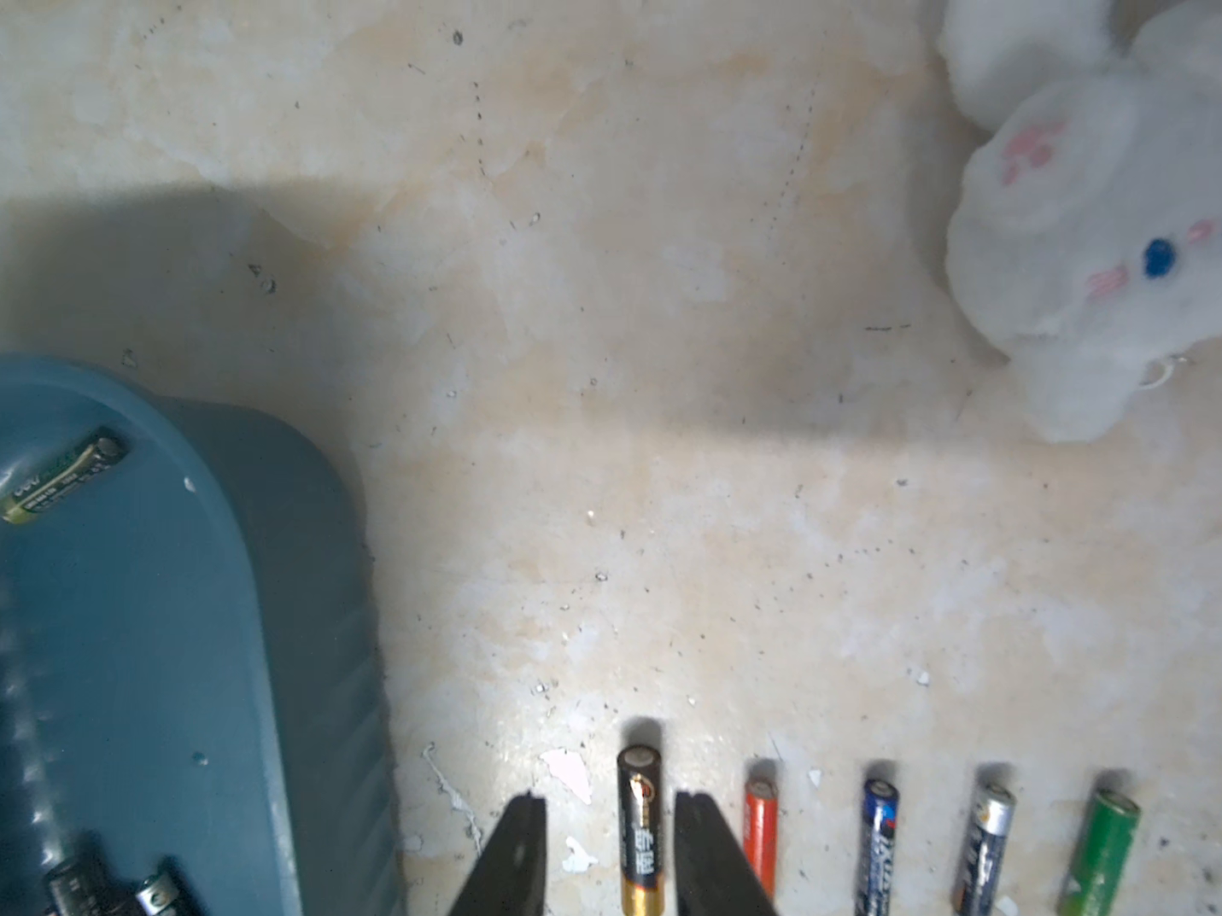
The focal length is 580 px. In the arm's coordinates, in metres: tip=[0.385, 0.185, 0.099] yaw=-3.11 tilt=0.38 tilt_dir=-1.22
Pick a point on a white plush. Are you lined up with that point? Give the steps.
White plush: pixel (1150, 225)
Where the gripper would land: (632, 648)
Offset right in the picture ≈ 0.105 m
Offset up in the picture ≈ 0.102 m
Picture right, in the arm's axes = (cos(yaw), sin(yaw)) = (cos(-3.11), sin(-3.11)) = (-1.000, -0.032)
Picture up, in the arm's axes = (-sin(yaw), cos(yaw)) = (0.032, -1.000)
Move = offset right × picture right + offset up × picture up = 0.105 × (-1.000, -0.032) + 0.102 × (0.032, -1.000) = (-0.102, -0.105) m
New position = tip + move = (0.385, 0.185) + (-0.102, -0.105) = (0.283, 0.080) m
Distance to move = √((-0.102)² + (-0.105)²) = 0.146 m
Lined up (within 0.02 m)? 0.146 ≥ 0.02, so no
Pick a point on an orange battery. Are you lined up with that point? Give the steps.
Orange battery: pixel (757, 795)
Where the gripper would land: (632, 648)
Offset right in the picture ≈ 0.039 m
Offset up in the picture ≈ -0.039 m
Picture right, in the arm's axes = (cos(yaw), sin(yaw)) = (cos(-3.11), sin(-3.11)) = (-1.000, -0.032)
Picture up, in the arm's axes = (-sin(yaw), cos(yaw)) = (0.032, -1.000)
Move = offset right × picture right + offset up × picture up = 0.039 × (-1.000, -0.032) + (-0.039) × (0.032, -1.000) = (-0.040, 0.038) m
New position = tip + move = (0.385, 0.185) + (-0.040, 0.038) = (0.345, 0.223) m
Distance to move = √((-0.040)² + 0.038²) = 0.055 m
Lined up (within 0.02 m)? 0.055 ≥ 0.02, so no
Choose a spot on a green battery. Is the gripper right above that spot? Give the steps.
Green battery: pixel (1110, 830)
Where the gripper would land: (632, 648)
Offset right in the picture ≈ 0.137 m
Offset up in the picture ≈ -0.042 m
Picture right, in the arm's axes = (cos(yaw), sin(yaw)) = (cos(-3.11), sin(-3.11)) = (-1.000, -0.032)
Picture up, in the arm's axes = (-sin(yaw), cos(yaw)) = (0.032, -1.000)
Move = offset right × picture right + offset up × picture up = 0.137 × (-1.000, -0.032) + (-0.042) × (0.032, -1.000) = (-0.138, 0.038) m
New position = tip + move = (0.385, 0.185) + (-0.138, 0.038) = (0.247, 0.223) m
Distance to move = √((-0.138)² + 0.038²) = 0.143 m
Lined up (within 0.02 m)? 0.143 ≥ 0.02, so no
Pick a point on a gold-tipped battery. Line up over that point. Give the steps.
Gold-tipped battery: pixel (638, 759)
Where the gripper would land: (632, 648)
Offset right in the picture ≈ 0.003 m
Offset up in the picture ≈ -0.030 m
Picture right, in the arm's axes = (cos(yaw), sin(yaw)) = (cos(-3.11), sin(-3.11)) = (-1.000, -0.032)
Picture up, in the arm's axes = (-sin(yaw), cos(yaw)) = (0.032, -1.000)
Move = offset right × picture right + offset up × picture up = 0.003 × (-1.000, -0.032) + (-0.030) × (0.032, -1.000) = (-0.004, 0.030) m
New position = tip + move = (0.385, 0.185) + (-0.004, 0.030) = (0.381, 0.215) m
Distance to move = √((-0.004)² + 0.030²) = 0.030 m
Lined up before the move (within 0.02 m)? 0.030 ≥ 0.02, so no
